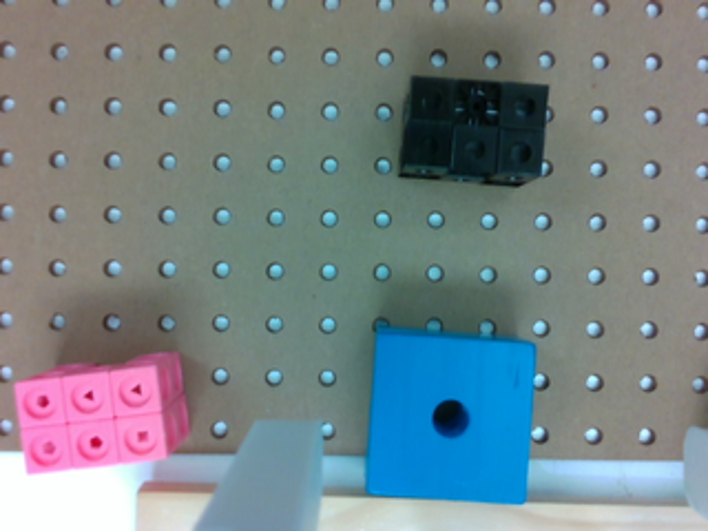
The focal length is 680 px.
- Give me the depth of pixel 543,512. Give it in meters. Number only.
= 0.316
- distance camera pixel 173,231
Give it in meters. Number only.
= 0.321
- Give me the range from the camera to pixel 262,228. Give it in meters. Number only.
= 0.321
- Tell me how far into the scene pixel 346,414 sits, measured from the camera. Give it in meters. Number only.
= 0.323
- How far off is pixel 71,512 from whoever took this picture, in meters? Number only.
= 0.321
- Give me the depth of pixel 521,253. Give it in meters. Number only.
= 0.322
- Give me the depth of pixel 412,306. Give it in meters. Number only.
= 0.322
